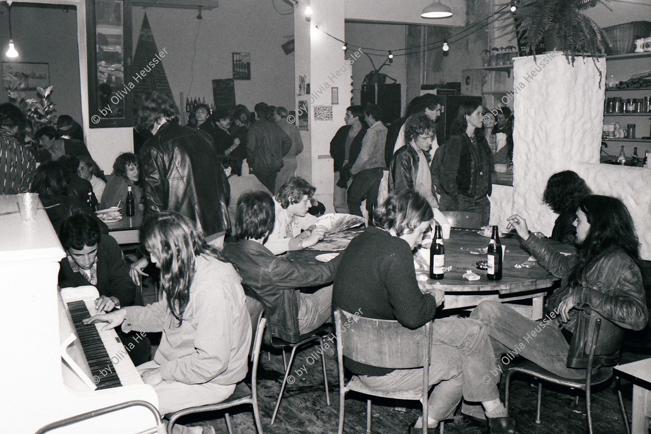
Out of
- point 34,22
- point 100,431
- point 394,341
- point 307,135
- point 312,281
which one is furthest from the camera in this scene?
point 34,22

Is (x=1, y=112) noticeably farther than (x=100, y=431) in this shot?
Yes

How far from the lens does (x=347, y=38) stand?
1195 centimetres

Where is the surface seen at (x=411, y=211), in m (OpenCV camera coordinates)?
(0.39, -0.02, 2.65)

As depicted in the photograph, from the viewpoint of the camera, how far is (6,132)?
4.18m

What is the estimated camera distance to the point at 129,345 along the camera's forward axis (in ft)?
9.96

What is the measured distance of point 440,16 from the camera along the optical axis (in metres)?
7.85

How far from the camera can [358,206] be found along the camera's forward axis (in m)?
6.32

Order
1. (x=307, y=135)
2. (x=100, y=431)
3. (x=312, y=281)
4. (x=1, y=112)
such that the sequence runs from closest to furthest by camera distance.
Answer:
(x=100, y=431) < (x=312, y=281) < (x=1, y=112) < (x=307, y=135)

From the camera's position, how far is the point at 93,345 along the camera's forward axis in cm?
223

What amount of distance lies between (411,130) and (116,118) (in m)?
3.98

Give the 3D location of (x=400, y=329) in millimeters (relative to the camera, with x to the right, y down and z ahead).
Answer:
(288, 434, 2234)

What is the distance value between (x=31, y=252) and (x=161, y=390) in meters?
0.81

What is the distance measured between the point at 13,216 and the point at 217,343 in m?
0.92

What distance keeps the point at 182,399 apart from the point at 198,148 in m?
1.73

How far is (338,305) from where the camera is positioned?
99.3 inches

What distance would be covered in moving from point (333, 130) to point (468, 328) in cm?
573

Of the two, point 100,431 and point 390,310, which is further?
point 390,310

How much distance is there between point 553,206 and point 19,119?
389 cm

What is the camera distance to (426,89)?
10.2 metres

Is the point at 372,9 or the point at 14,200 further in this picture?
the point at 372,9

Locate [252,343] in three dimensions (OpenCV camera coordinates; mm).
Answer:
(-325, 566, 2582)

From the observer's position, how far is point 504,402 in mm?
3018
